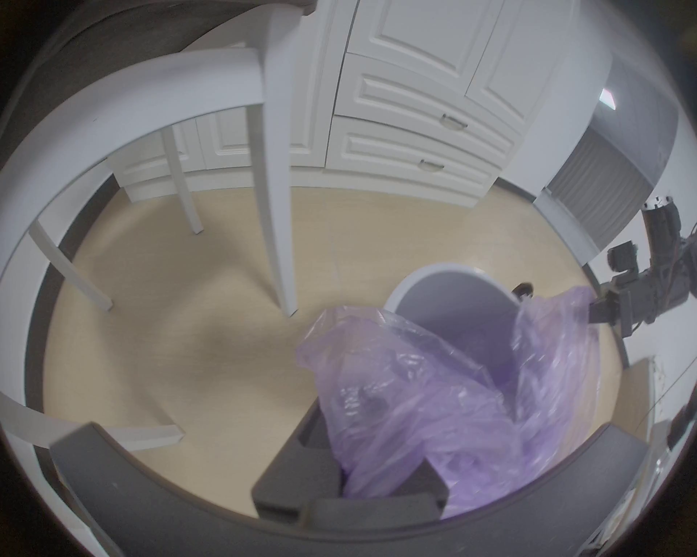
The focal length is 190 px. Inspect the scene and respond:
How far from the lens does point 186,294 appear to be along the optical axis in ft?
1.109

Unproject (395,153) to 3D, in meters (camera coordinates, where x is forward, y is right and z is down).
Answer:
(0.568, 0.163, -0.438)

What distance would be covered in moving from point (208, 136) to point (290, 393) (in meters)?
0.701

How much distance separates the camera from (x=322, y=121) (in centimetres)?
44.5

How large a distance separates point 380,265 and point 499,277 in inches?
19.23

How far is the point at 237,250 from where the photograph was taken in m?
0.429

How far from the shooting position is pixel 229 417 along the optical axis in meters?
0.240

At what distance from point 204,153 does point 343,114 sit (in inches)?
17.32

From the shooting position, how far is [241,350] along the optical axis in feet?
1.014

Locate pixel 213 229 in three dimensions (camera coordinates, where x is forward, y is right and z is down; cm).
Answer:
(45.2, -38.1, -14.2)

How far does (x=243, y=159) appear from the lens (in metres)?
0.485

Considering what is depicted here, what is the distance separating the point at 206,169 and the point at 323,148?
39.5 centimetres

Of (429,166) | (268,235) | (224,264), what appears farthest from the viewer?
(429,166)

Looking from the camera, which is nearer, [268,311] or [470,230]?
[268,311]

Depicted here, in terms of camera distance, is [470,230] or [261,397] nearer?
[261,397]

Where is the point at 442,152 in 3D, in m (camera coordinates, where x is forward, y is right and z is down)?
(0.571, 0.350, -0.471)

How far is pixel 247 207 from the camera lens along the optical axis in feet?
1.716

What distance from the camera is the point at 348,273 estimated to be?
458mm

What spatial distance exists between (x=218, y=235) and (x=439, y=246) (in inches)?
26.82

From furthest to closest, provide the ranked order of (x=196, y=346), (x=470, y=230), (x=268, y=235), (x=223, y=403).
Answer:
(x=470, y=230), (x=196, y=346), (x=223, y=403), (x=268, y=235)

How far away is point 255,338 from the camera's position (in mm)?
327

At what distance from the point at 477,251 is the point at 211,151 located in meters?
0.987

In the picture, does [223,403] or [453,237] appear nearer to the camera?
[223,403]
